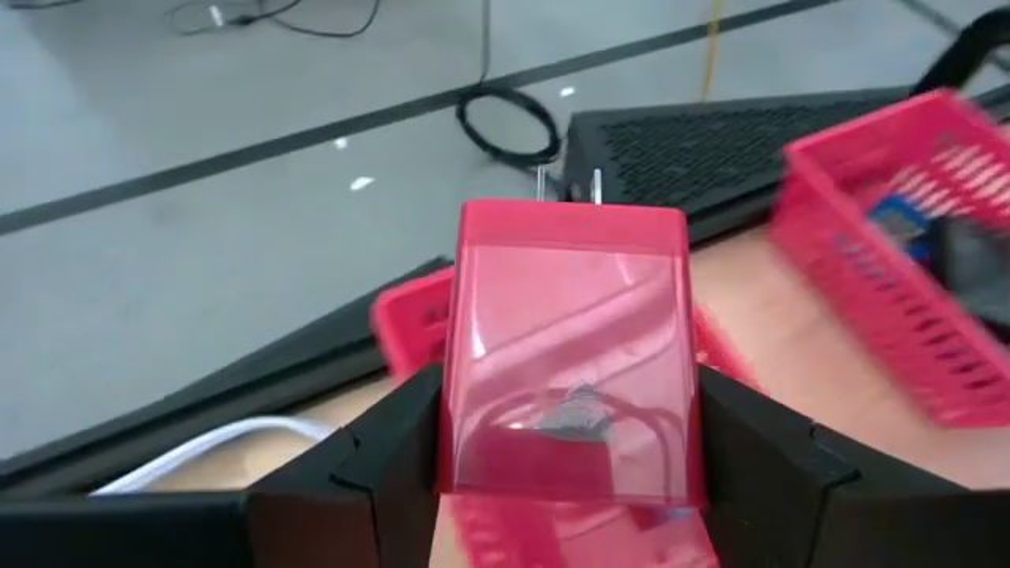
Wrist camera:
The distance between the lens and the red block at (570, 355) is 4 in.
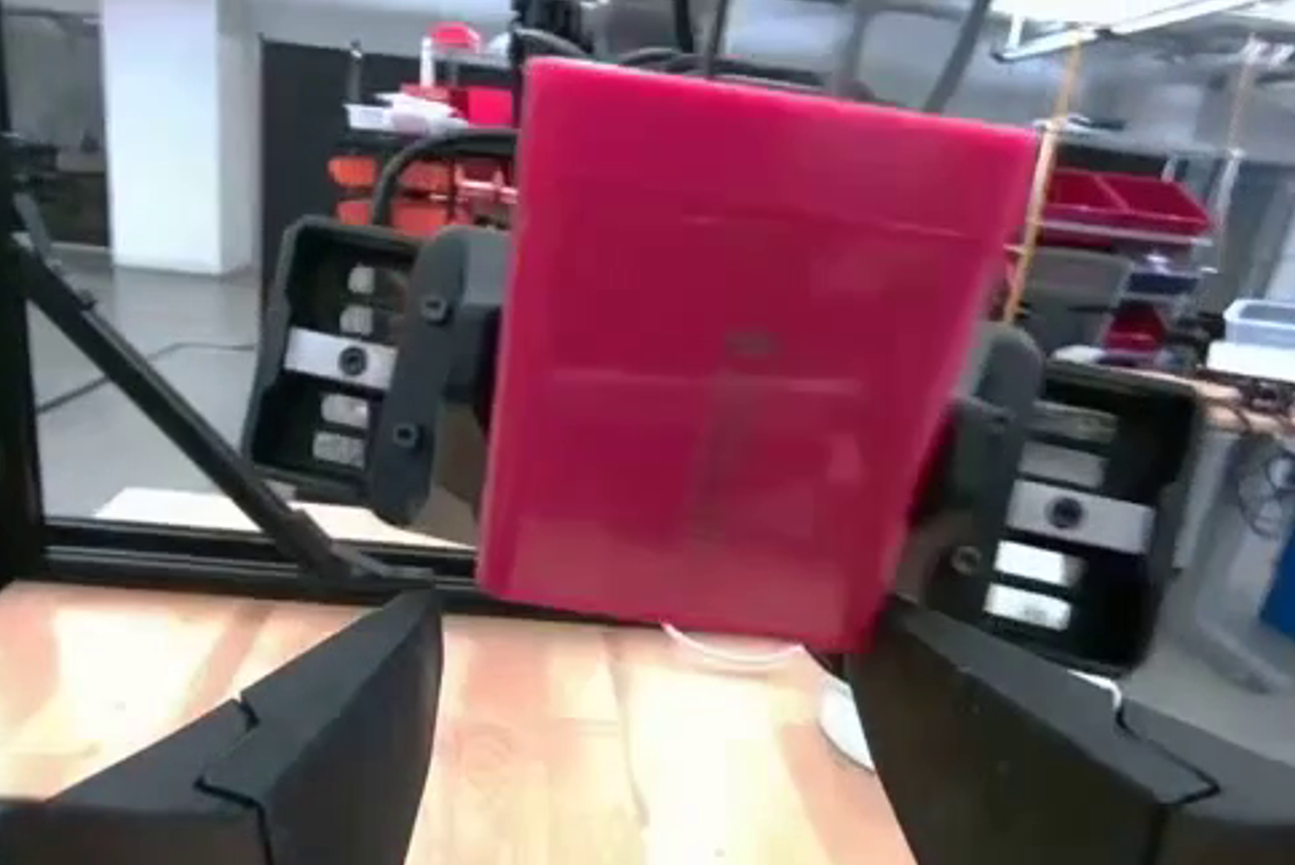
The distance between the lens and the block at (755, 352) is 3 in.
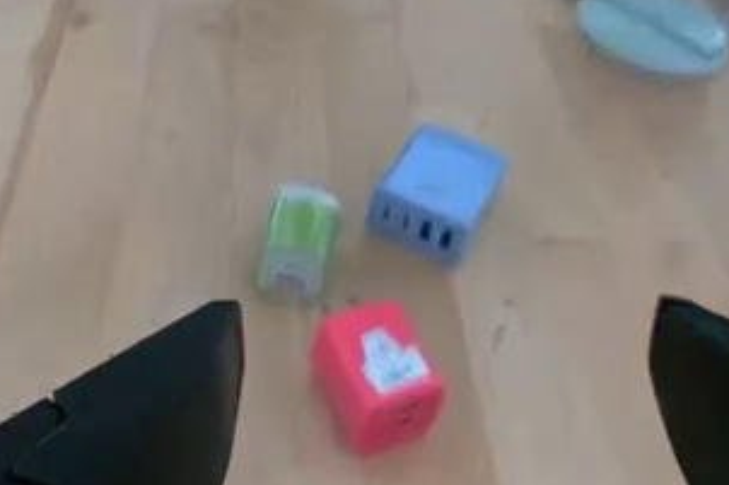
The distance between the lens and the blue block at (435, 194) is 13 in.
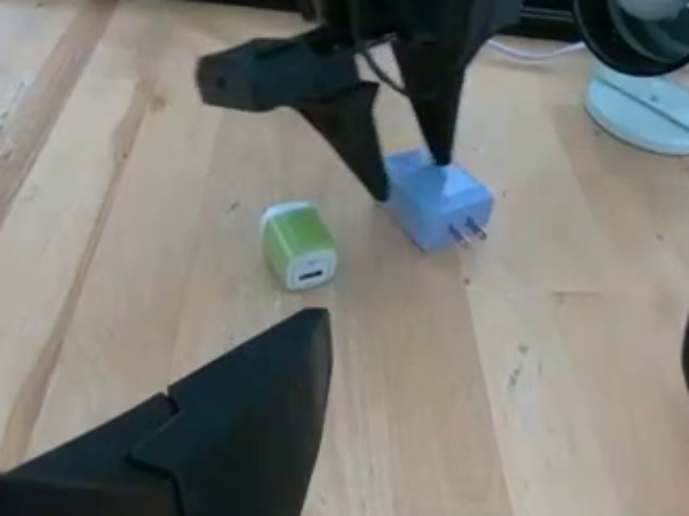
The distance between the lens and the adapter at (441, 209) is 14 in.
